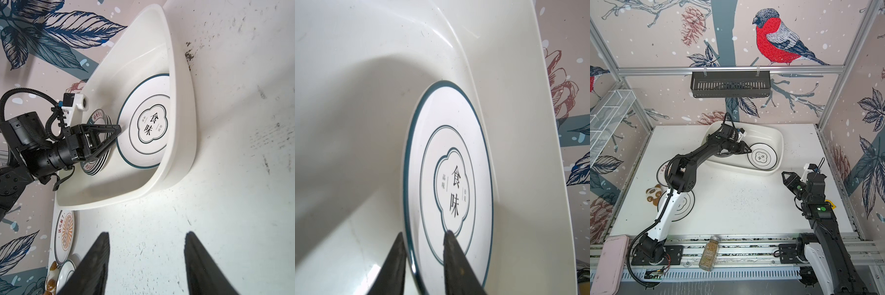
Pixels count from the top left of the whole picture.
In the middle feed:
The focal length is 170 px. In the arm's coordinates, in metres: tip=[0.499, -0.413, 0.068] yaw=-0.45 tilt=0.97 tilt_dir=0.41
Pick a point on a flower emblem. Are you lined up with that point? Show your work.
Flower emblem: at (447, 183)
Going straight down, the gripper lands at: (385, 227)
Offset right in the image: about 0.053 m
Offset up in the image: about 0.029 m
Image right, in the arm's axes = (cos(yaw), sin(yaw)) = (cos(-0.45), sin(-0.45)) = (0.900, -0.435)
Image up, in the arm's axes = (-sin(yaw), cos(yaw)) = (0.435, 0.900)
Move = offset right * image right + offset up * image up = 0.053 * (0.900, -0.435) + 0.029 * (0.435, 0.900) = (0.060, 0.003) m
New position = tip + move = (0.499, -0.413) + (0.060, 0.003) = (0.559, -0.410) m
Distance to move = sqrt(0.060^2 + 0.003^2) = 0.060 m
Lined up (within 0.02 m)? 0.060 >= 0.02, so no
